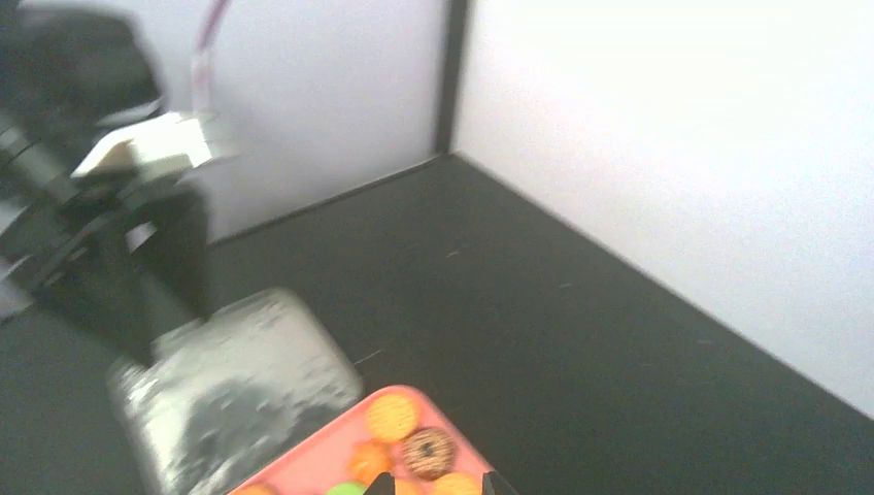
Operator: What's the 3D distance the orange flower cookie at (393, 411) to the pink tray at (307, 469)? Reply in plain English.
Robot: Straight line: 9 cm.
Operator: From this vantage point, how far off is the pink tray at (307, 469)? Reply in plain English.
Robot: The depth is 38 cm.
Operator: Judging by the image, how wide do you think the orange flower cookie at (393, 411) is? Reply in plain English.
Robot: Roughly 5 cm.
